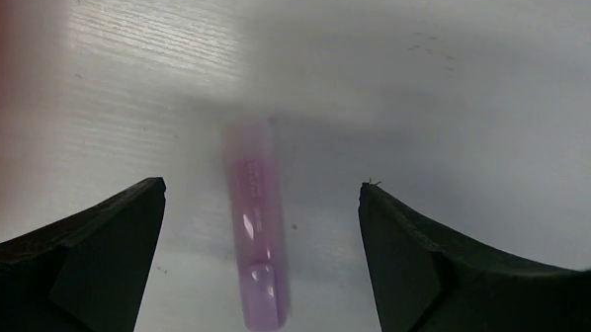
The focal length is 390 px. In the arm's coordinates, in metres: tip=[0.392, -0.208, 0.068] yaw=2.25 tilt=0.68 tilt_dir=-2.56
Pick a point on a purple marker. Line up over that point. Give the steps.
Purple marker: pixel (249, 153)
Where the gripper would land: (256, 162)
Offset right in the image ≈ -0.003 m
Offset up in the image ≈ 0.004 m
Image right, in the arm's axes = (cos(yaw), sin(yaw)) = (cos(2.25), sin(2.25)) = (-0.628, 0.778)
Image up, in the arm's axes = (-sin(yaw), cos(yaw)) = (-0.778, -0.628)
Move = offset right · image right + offset up · image up = -0.003 · (-0.628, 0.778) + 0.004 · (-0.778, -0.628) = (-0.001, -0.005) m
New position = tip + move = (0.392, -0.208) + (-0.001, -0.005) = (0.391, -0.213) m
Distance to move = √((-0.001)² + (-0.005)²) = 0.005 m
Lined up to begin with (within 0.02 m)? 0.005 < 0.02, so yes
